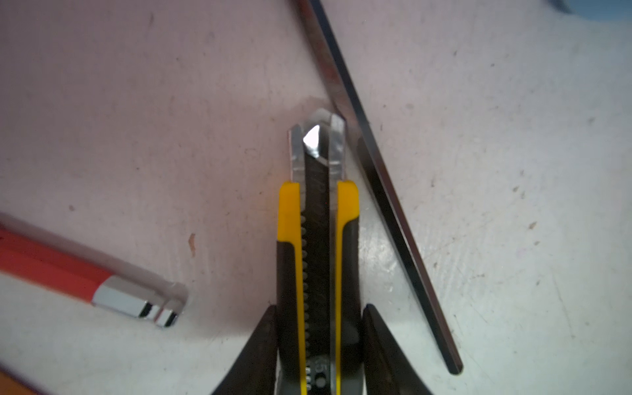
Trimming a strip off just one side edge, which side, right or left, would you crop to cut out the steel hex key at (381, 192) but keep the orange hex key at (61, 269)?
right
After swapping the positions of the orange hex key at (61, 269) and the yellow knife at (318, 239) in an editor, which side of the yellow knife at (318, 239) is the orange hex key at (61, 269) on, right or left?
right
If someone viewed this photo upside down, would the steel hex key at (381, 192) look lower than the orange hex key at (61, 269) to them?
yes
